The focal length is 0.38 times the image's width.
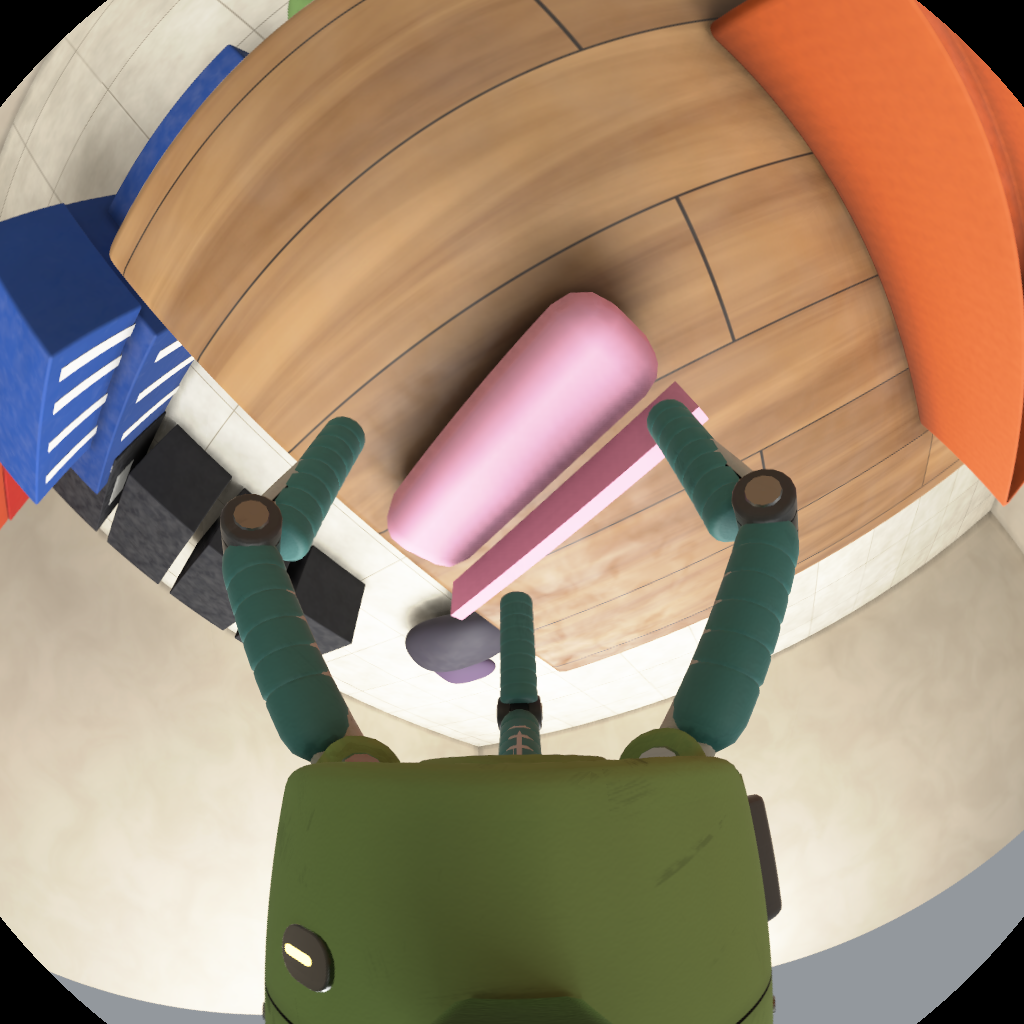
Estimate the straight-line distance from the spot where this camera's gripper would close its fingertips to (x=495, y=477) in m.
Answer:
0.06

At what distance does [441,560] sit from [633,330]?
0.16 m

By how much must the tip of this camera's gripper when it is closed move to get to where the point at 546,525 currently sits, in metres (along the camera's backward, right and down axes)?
(-0.056, 0.017, 0.011)

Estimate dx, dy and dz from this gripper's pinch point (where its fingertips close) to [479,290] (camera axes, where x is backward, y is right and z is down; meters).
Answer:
(-0.043, -0.015, -0.104)

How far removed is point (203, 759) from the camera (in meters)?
1.34

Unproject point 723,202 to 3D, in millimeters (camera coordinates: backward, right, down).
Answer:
(-136, 108, -158)

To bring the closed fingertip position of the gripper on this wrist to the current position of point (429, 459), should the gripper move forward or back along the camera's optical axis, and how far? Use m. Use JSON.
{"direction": "forward", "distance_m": 0.069}

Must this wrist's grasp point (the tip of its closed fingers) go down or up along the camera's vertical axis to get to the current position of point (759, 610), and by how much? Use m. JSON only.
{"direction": "down", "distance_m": 0.021}

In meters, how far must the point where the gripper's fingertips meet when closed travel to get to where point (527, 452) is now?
0.06

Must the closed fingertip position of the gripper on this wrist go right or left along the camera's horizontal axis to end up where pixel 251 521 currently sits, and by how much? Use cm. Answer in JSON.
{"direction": "left", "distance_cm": 5.1}

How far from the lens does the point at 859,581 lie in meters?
1.90

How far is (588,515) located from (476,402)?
7.3 centimetres

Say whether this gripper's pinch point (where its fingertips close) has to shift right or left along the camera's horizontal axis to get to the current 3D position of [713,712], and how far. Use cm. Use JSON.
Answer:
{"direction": "right", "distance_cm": 3.1}

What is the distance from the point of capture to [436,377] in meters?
0.20

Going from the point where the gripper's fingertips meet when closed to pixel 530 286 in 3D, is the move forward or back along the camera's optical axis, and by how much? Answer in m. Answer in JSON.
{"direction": "forward", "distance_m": 0.042}

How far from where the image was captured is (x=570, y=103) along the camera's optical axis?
0.11m

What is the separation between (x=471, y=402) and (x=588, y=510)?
0.07 m

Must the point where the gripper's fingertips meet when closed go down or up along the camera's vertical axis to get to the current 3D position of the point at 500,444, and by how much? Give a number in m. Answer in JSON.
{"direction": "up", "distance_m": 0.026}

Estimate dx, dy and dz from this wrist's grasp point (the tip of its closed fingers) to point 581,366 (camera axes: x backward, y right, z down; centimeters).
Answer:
(-2.2, 2.9, -5.5)

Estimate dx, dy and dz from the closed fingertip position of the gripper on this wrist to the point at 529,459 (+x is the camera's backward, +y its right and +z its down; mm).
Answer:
(-52, 9, -20)
